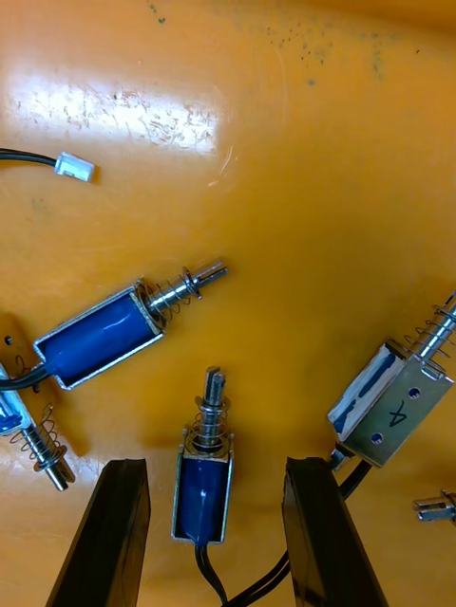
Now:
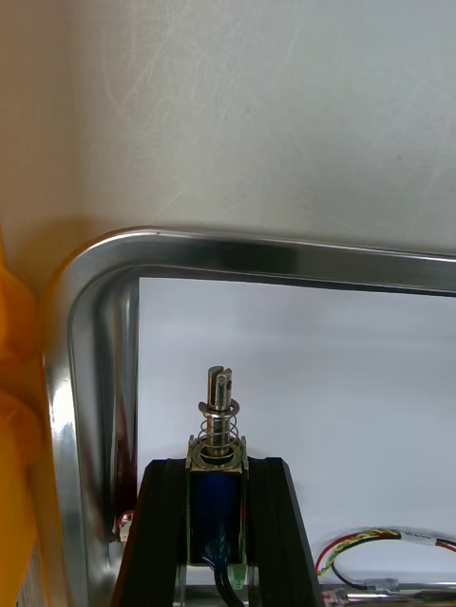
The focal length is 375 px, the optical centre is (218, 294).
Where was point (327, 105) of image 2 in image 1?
out of view
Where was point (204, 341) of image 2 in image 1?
out of view
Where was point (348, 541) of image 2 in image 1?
out of view
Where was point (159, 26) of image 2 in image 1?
out of view
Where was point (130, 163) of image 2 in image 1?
out of view
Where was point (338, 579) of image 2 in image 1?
out of view
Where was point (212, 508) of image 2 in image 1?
moved
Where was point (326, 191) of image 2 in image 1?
out of view
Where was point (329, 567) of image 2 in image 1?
out of view
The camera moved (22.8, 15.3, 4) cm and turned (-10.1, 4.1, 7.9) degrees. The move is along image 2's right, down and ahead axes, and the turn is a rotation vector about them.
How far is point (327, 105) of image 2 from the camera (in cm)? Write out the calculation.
Same point in image 1: out of view, so can't triangulate
Estimated depth ≈ 12.8 cm
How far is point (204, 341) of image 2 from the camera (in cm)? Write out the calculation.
Same point in image 1: out of view, so can't triangulate
Estimated depth ≈ 16.1 cm
